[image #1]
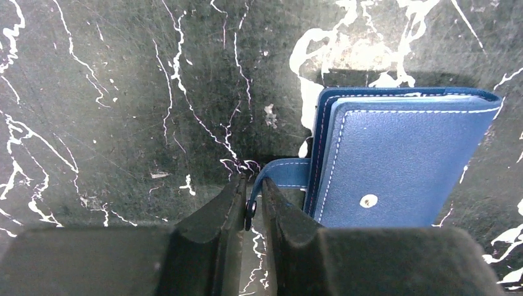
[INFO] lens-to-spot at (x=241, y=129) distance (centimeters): 13.5
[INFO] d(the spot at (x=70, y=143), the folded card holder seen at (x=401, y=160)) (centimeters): 16.4
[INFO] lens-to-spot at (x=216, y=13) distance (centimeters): 10.4
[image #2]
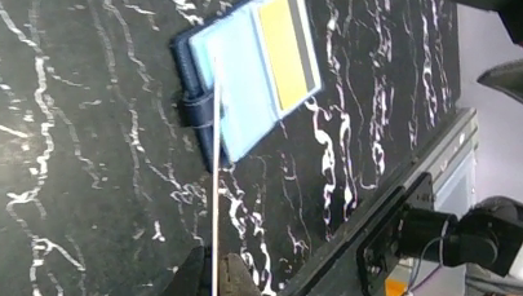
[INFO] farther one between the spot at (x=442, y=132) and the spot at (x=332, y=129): spot at (x=442, y=132)
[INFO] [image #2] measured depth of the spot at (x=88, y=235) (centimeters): 32.8
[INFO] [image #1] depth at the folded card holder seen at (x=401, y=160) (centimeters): 11.9
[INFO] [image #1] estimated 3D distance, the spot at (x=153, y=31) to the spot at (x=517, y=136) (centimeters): 18.6
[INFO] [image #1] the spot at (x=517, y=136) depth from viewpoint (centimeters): 13.8
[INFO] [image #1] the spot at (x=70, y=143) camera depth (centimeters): 13.9
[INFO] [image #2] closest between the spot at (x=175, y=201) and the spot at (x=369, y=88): spot at (x=175, y=201)
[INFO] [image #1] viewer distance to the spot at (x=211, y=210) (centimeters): 9.4
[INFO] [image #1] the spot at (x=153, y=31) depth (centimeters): 10.8
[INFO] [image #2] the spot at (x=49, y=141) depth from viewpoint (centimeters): 30.2
